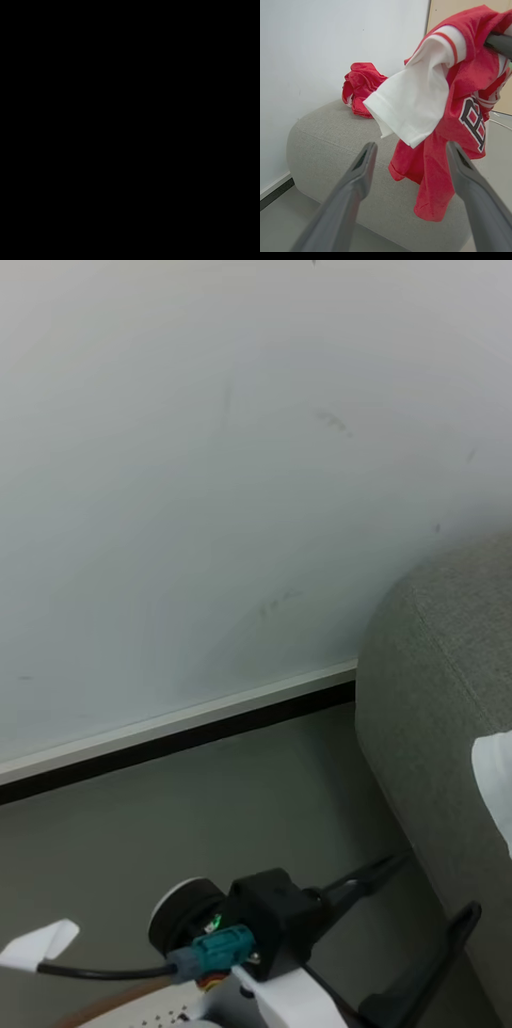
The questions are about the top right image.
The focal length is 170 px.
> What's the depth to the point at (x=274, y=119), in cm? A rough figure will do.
About 59 cm from the camera.
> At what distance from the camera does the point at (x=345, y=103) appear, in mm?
About 531 mm from the camera.
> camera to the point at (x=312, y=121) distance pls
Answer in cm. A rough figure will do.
Roughly 51 cm from the viewpoint.
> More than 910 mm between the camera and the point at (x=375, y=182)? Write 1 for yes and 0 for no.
0
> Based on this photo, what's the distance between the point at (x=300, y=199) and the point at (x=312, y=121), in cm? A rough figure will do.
It's about 36 cm.
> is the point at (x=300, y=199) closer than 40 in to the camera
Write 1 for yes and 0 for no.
1
